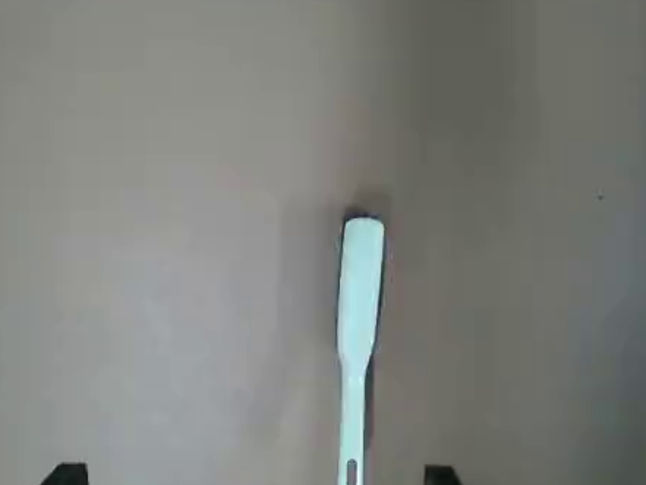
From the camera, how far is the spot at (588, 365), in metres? about 0.630 metres
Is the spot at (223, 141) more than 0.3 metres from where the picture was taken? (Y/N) Y
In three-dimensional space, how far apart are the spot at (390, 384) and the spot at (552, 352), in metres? about 0.181 metres
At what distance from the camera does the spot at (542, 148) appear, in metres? about 0.617 metres
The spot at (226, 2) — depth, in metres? about 0.590 metres
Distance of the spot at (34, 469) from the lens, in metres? about 0.595 metres
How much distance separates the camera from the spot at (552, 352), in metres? about 0.627 metres
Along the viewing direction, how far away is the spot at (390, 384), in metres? about 0.616 metres
